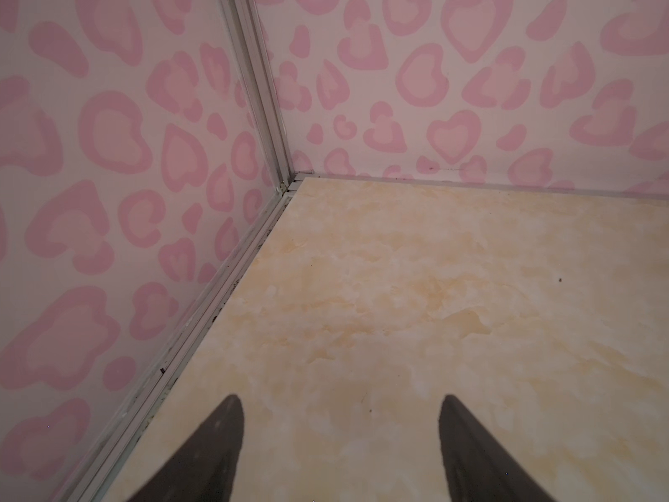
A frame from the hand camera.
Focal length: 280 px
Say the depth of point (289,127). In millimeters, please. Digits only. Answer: 492
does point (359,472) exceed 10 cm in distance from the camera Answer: yes
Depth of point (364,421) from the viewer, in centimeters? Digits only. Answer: 23.2
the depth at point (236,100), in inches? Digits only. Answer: 16.6
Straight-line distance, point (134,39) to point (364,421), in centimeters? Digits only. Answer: 40.1
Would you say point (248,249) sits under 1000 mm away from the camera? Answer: yes
